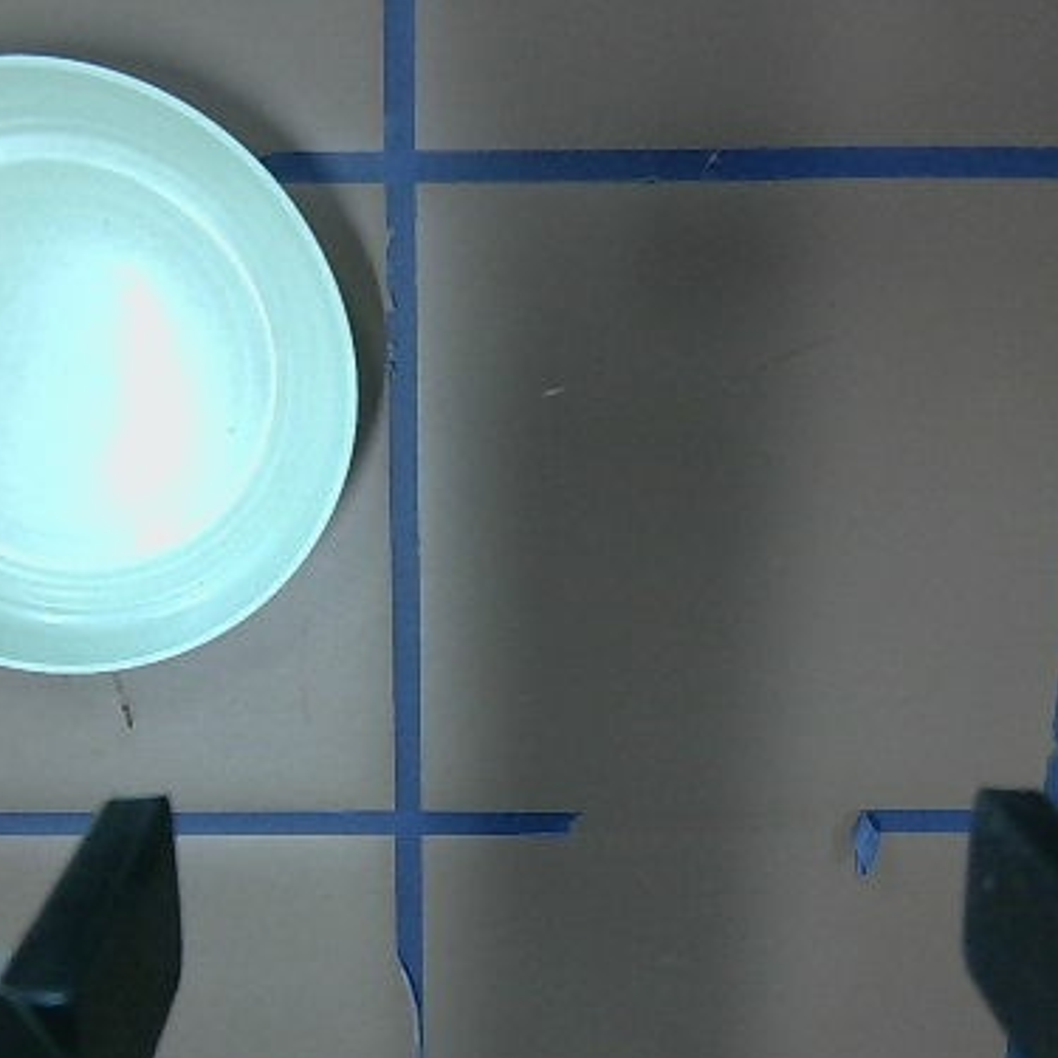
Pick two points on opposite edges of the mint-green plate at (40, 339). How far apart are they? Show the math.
Real span ≈ 19.7 cm
Edges: (43, 57), (43, 670)
Span in the image = 670 − 57 = 613 px
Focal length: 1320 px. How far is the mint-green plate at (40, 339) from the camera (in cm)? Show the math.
Distance from the camera = focal length × real span / span in the image = 1320 × 19.7 / 613 = 42.4 cm
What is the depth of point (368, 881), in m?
0.495
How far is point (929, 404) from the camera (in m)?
0.440
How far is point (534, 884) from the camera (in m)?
0.495
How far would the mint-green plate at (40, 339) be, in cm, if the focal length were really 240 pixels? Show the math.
Distance from the camera = focal length × real span / span in the image = 240 × 19.7 / 613 = 7.7 cm
